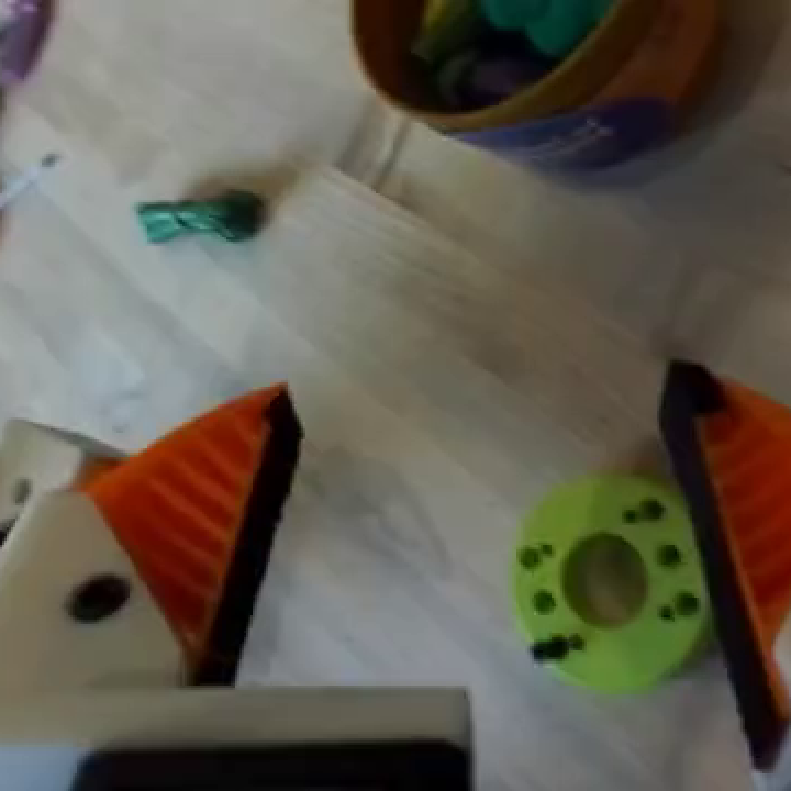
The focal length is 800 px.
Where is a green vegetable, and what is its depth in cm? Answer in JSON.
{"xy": [201, 218], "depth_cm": 49.4}
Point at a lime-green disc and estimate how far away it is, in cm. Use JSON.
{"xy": [605, 581], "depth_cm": 35.0}
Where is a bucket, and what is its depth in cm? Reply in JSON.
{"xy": [556, 78], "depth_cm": 29.0}
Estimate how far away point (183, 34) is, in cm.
60.9
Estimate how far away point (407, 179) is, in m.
0.462
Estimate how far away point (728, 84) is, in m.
0.374
